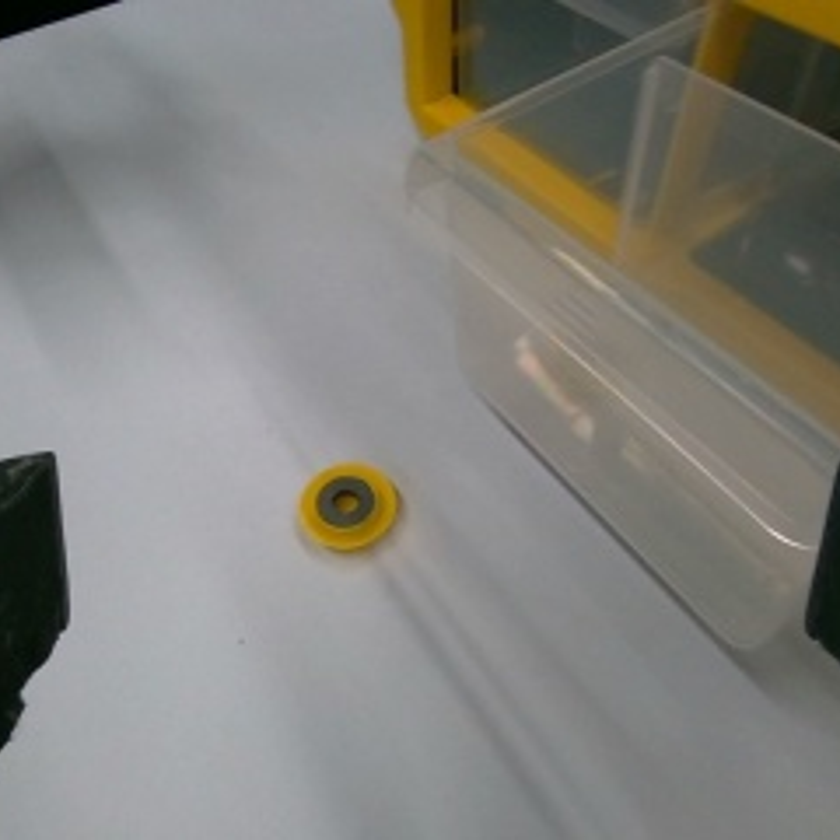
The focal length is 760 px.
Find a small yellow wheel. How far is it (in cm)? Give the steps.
Position in the image: (348, 505)
Endpoints: (316, 539), (380, 474)
Span in pixels = √((380 − 316)² + (539 − 474)²) = 91 px
True span ≈ 2.9 cm
Distance from the camera = focal length × true span ÷ span in pixels = 760 × 2.9 ÷ 91 = 24.2 cm
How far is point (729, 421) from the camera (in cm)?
12.7
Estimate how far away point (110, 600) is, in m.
0.23
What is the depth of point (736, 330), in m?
0.22
